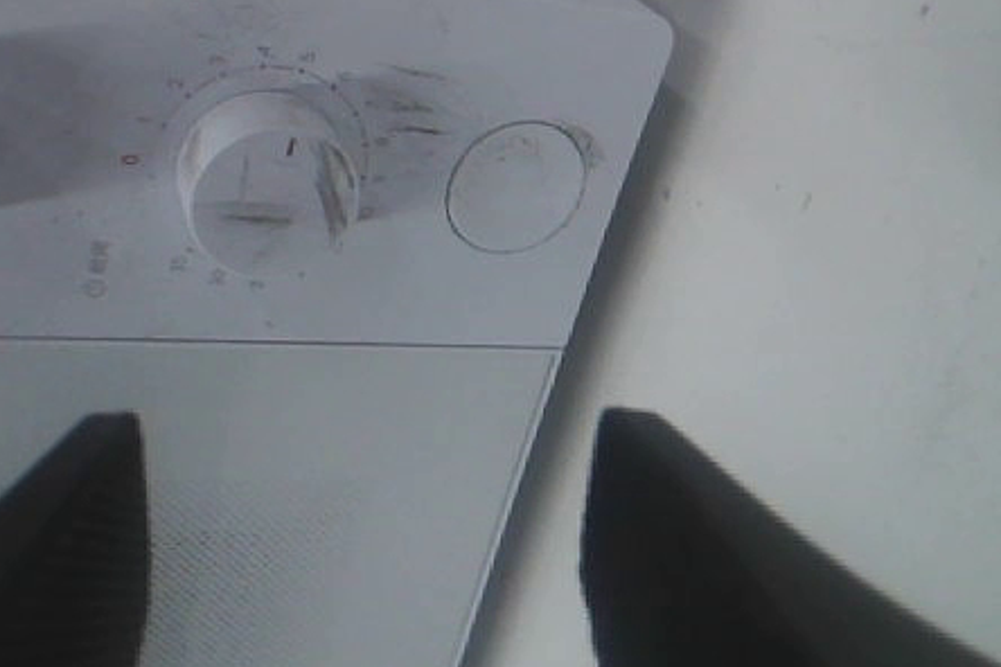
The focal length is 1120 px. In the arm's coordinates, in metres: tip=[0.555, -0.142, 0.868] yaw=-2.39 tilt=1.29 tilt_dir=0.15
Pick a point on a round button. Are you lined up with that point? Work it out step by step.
Round button: at (521, 188)
Spot straight below the gripper: right of the picture
Gap right in the picture ≈ -0.115 m
Gap up in the picture ≈ 0.065 m
Picture right, in the arm's axes = (cos(yaw), sin(yaw)) = (cos(-2.39), sin(-2.39)) = (-0.731, -0.683)
Picture up, in the arm's axes = (-sin(yaw), cos(yaw)) = (0.683, -0.731)
Move = gap right × picture right + gap up × picture up = -0.115 × (-0.731, -0.683) + 0.065 × (0.683, -0.731) = (0.128, 0.031) m
Goal = tip + move = (0.555, -0.142) + (0.128, 0.031) = (0.683, -0.111) m
Length of the move = √(0.128² + 0.031²) = 0.132 m
Lined up (within 0.02 m)? 0.132 ≥ 0.02, so no
